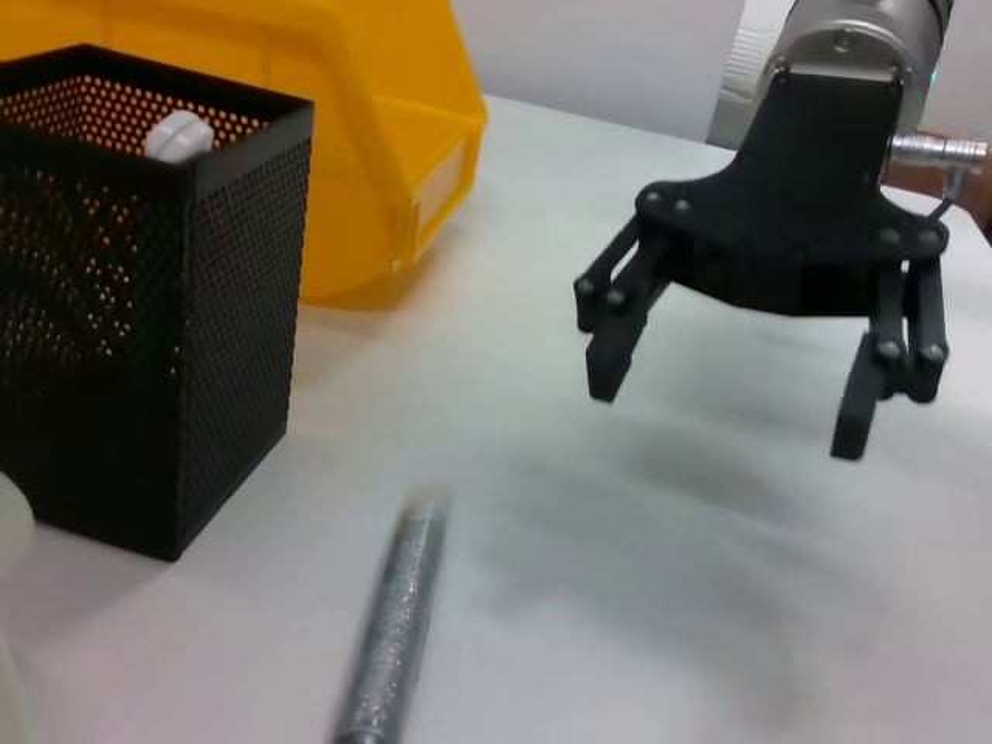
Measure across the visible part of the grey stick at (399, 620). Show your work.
Physical size: about 1.5 cm
Opposite edges: (369, 612), (428, 628)
Size in the image = sqrt((428 - 369)^2 + (628 - 612)^2) = 61 px
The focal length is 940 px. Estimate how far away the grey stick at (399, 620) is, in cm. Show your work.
Distance from the camera = focal length * physical size / size in the image = 940 * 1.5 / 61 = 23.1 cm
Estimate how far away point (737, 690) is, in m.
0.25
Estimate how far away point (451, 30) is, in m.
0.45
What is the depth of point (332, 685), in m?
0.23
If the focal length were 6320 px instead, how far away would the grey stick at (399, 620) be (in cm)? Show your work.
Distance from the camera = focal length * physical size / size in the image = 6320 * 1.5 / 61 = 155.4 cm
